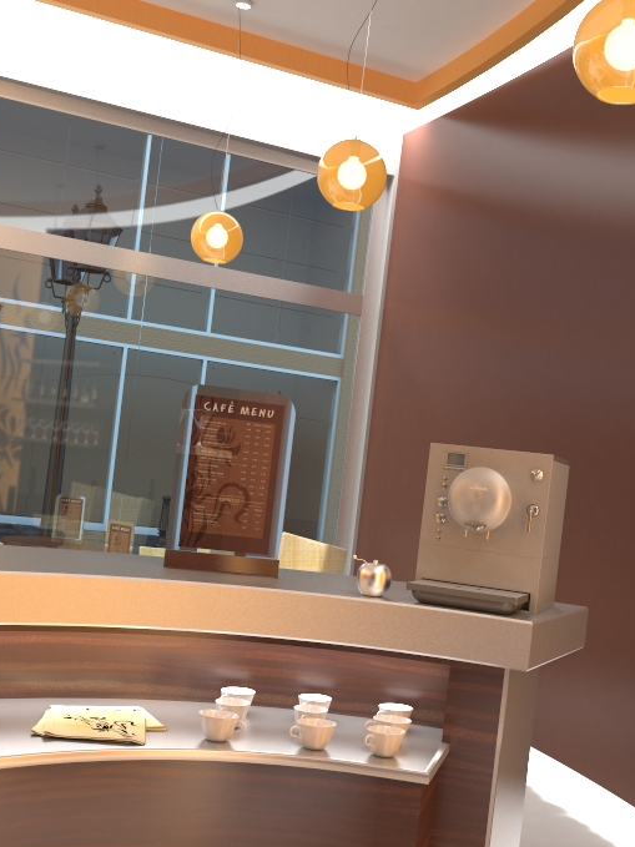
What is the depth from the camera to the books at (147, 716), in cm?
216.7
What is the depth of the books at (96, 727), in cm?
207.4
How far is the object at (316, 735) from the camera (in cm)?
211.8
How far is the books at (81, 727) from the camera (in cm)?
207.9
